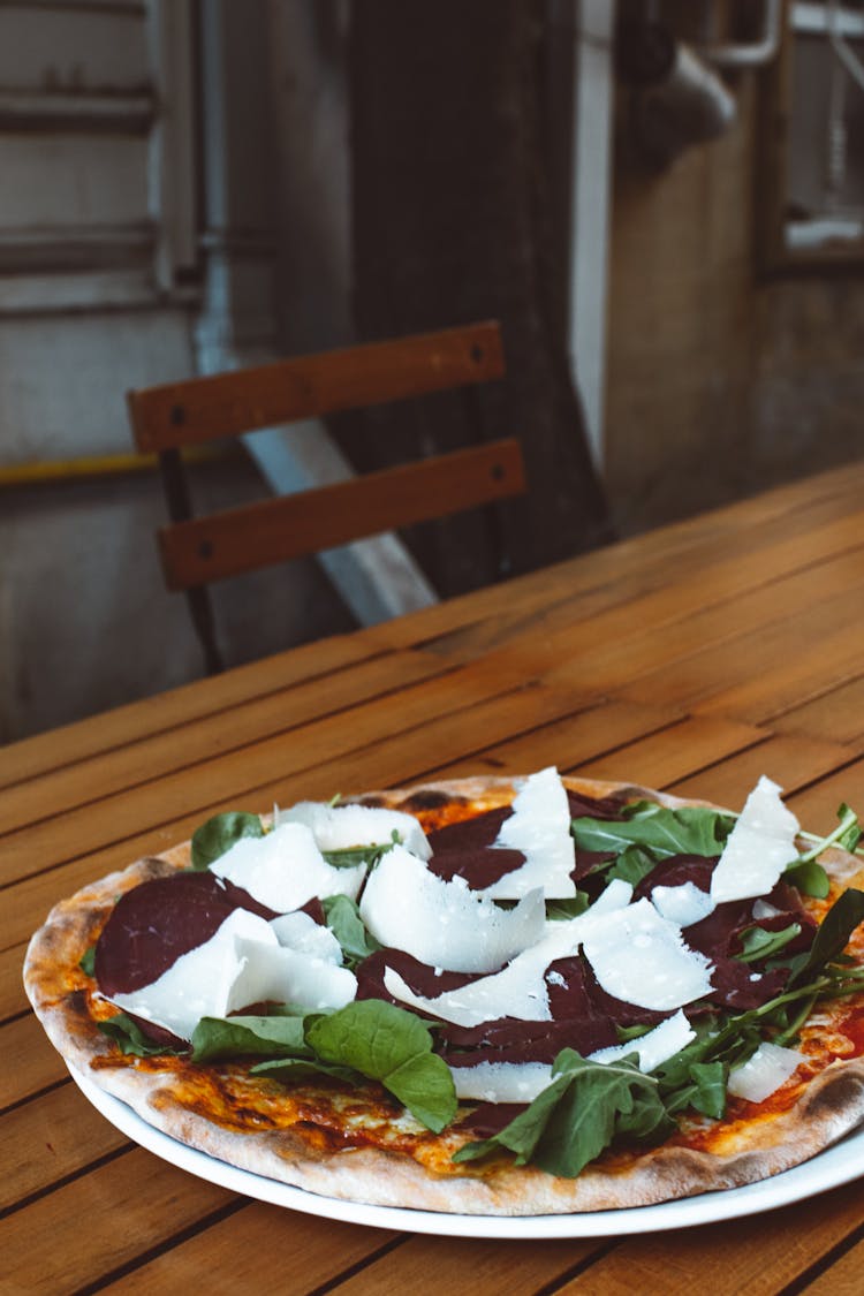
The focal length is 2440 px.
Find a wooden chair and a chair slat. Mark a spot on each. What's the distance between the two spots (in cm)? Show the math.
Wooden chair: pixel (333, 501), depth ≈ 236.7 cm
Chair slat: pixel (313, 385), depth ≈ 242.1 cm
Gap across the image ≈ 12.1 cm
Depth gap = 242.1 − 236.7 = 5.4 cm
Straight-line distance = √(gap across the image² + depth gap²) = √(12.1² + 5.4²) = 13.3 cm
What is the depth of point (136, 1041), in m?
1.23
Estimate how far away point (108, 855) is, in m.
1.51
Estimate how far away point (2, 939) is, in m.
1.42
